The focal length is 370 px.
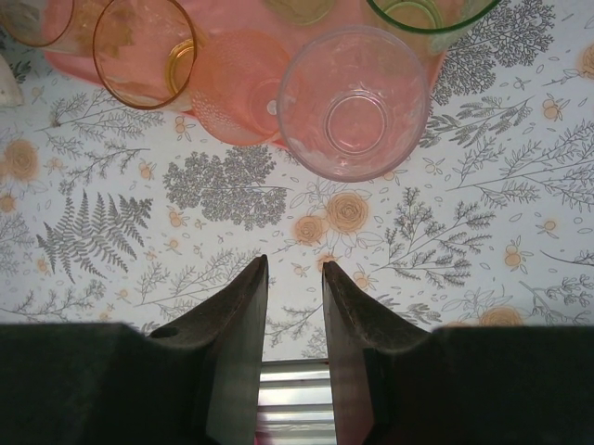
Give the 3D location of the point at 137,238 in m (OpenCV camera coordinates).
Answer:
(-0.175, 0.019, 0.395)

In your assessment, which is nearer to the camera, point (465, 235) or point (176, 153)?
point (465, 235)

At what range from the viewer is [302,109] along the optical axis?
8.00 inches

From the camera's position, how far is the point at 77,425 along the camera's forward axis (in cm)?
3.0

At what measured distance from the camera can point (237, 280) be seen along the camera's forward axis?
0.118 m

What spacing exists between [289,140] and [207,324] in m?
0.144

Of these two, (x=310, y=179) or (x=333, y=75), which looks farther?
(x=310, y=179)

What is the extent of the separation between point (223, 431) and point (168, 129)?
1.130ft

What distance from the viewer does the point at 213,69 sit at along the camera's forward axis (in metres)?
0.258

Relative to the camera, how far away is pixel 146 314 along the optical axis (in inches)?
16.13

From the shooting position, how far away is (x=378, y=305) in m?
0.096

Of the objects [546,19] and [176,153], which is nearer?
[546,19]

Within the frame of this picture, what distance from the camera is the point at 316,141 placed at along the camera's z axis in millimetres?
205

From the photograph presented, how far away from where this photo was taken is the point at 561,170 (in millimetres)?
313

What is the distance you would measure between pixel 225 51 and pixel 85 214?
262mm

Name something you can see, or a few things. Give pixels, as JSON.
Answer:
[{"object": "orange glass", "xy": [144, 51]}, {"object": "pink glass", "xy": [352, 101]}]

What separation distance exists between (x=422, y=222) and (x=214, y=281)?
8.64 inches

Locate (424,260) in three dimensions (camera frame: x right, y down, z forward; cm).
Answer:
(11.9, 3.7, 34.6)
